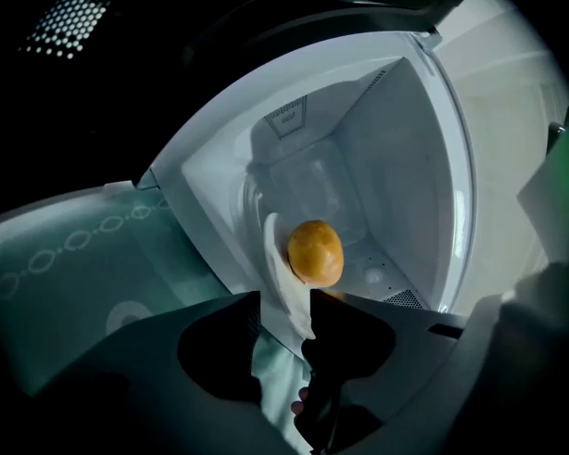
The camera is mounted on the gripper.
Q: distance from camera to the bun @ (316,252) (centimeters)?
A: ~12.7cm
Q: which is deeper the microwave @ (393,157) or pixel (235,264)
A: The microwave @ (393,157)
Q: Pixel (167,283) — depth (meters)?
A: ~0.079m
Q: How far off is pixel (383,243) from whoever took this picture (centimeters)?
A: ~27.6cm
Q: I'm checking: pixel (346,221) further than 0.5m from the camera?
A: Nope
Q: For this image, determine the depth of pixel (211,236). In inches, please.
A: ~3.8in
